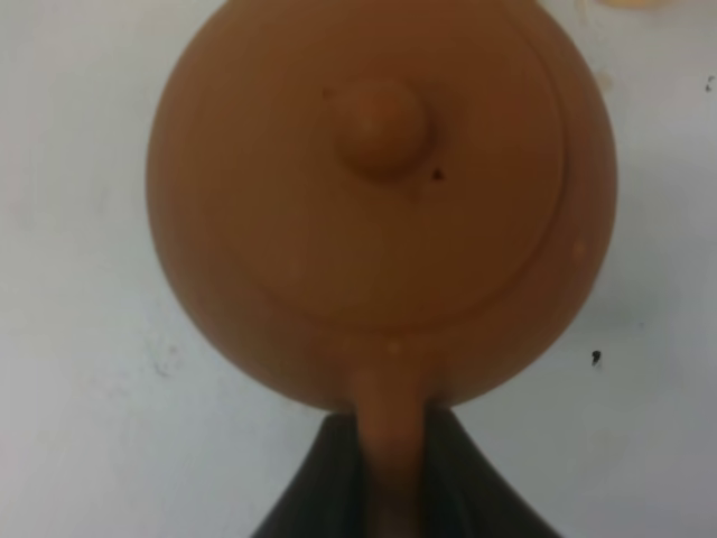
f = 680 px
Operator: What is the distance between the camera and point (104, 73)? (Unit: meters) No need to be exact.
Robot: 0.23 meters
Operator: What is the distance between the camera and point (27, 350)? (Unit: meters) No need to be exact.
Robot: 0.23 meters
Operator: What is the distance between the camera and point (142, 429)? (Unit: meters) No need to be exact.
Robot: 0.23 meters
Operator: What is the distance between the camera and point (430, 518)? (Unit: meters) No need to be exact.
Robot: 0.10 meters
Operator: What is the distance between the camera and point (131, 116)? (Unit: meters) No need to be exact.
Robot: 0.23 meters
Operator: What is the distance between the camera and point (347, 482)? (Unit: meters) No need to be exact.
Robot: 0.09 meters
